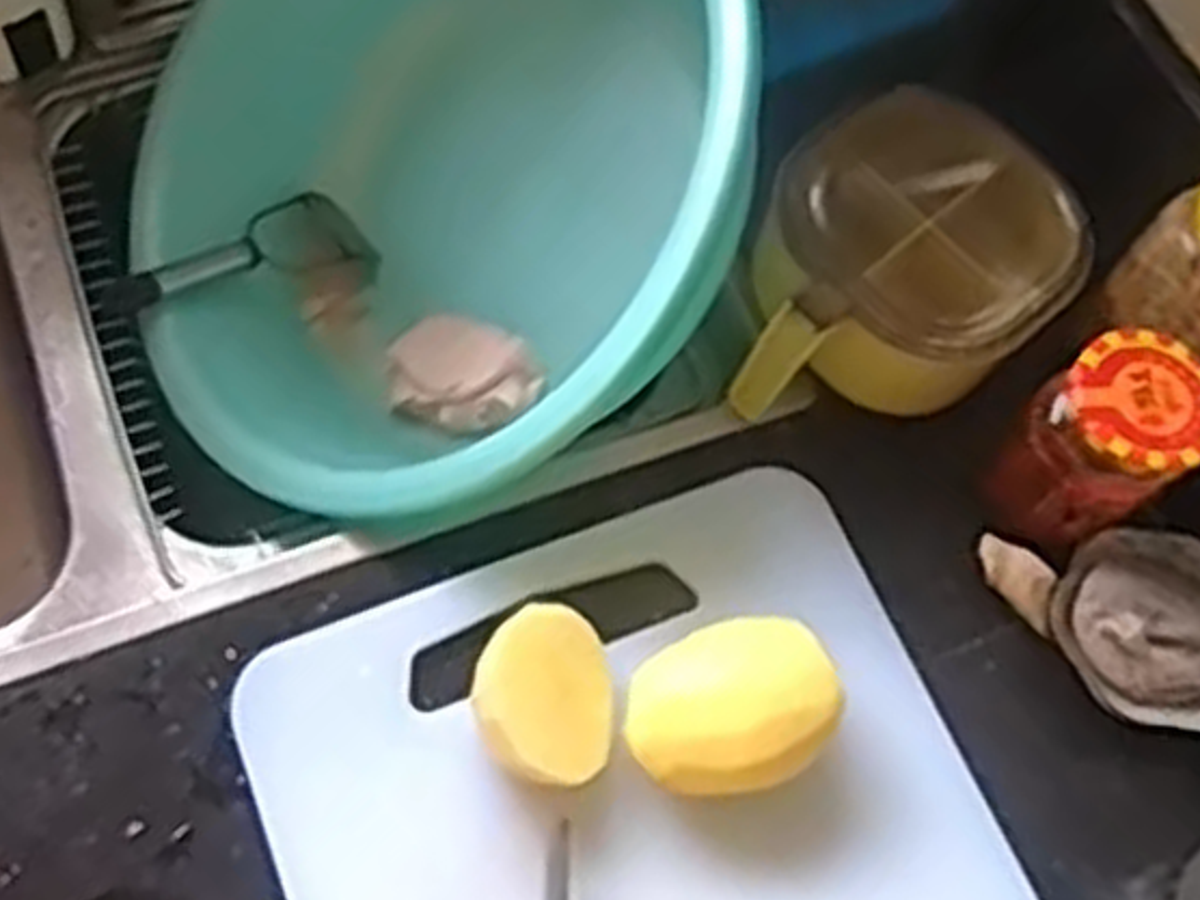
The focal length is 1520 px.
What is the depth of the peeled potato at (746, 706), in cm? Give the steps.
Endpoints: (625, 704), (844, 704)
Actual size: about 9.4 cm
Size in pixels = 844 - 625 = 219 px
Distance from the camera = focal length * actual size / size in pixels = 1520 * 9.4 / 219 = 65.2 cm
